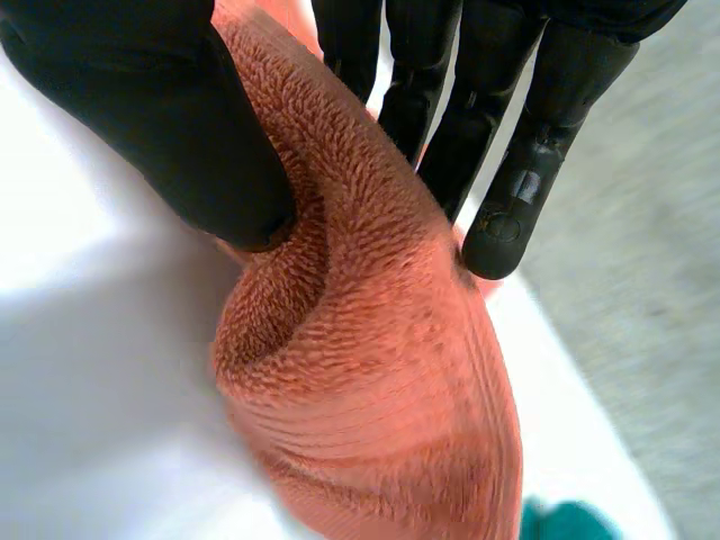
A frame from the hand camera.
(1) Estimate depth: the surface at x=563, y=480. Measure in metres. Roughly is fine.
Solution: 0.36 metres
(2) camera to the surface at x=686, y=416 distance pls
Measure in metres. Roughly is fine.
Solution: 0.46 metres
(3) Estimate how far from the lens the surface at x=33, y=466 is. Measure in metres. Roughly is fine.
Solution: 0.12 metres
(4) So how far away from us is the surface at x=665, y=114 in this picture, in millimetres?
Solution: 424 millimetres
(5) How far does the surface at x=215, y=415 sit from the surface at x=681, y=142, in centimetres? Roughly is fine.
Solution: 48 centimetres
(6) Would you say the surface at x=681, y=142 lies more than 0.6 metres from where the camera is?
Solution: no
